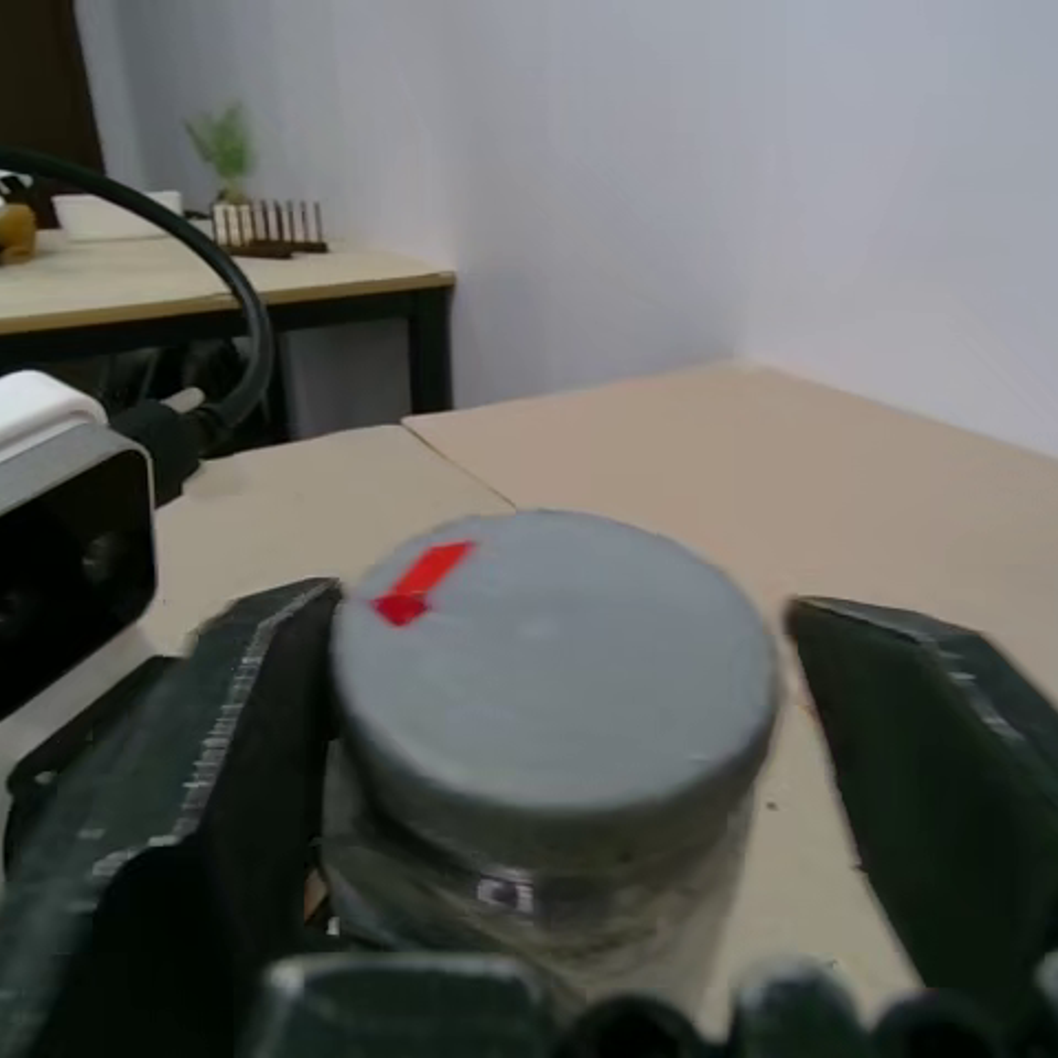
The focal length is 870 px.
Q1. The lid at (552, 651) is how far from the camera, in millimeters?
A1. 85 millimeters

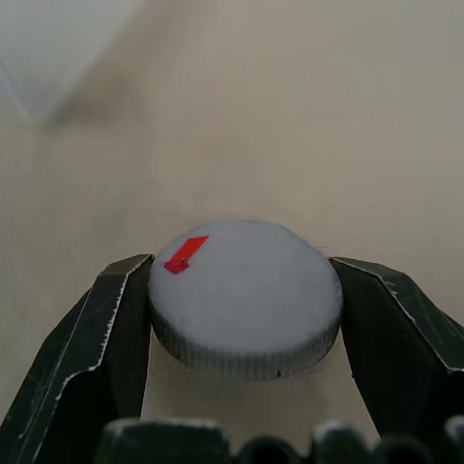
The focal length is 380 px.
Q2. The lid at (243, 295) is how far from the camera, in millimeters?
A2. 84 millimeters

